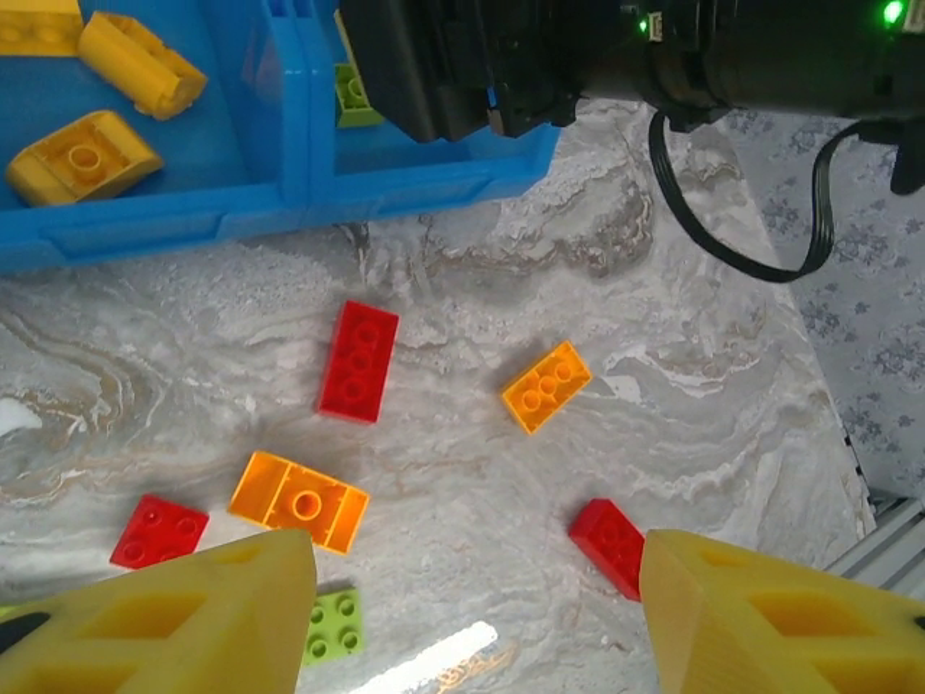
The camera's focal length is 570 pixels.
Splitting the picture with one vertical line so the lime green brick at x=336, y=629 and the yellow brick at x=120, y=46 land on different sides, which side gets the yellow brick at x=120, y=46: left or right?
Answer: left
A sideways reach starts at the yellow brick at x=120, y=46 and ends at the orange-yellow brick at x=554, y=382. Which image direction is that, left or right?
Answer: right
If this photo were rotated 180 degrees, which would then sit nearer the bottom edge, the yellow brick at x=120, y=46 or the orange-yellow brick at x=554, y=382?
Answer: the yellow brick
If the wrist camera were rolled a full turn about its viewing axis before the shot, which side of the lime green brick at x=336, y=629 would the orange-yellow brick at x=554, y=382 appear on, left or right?
Answer: right
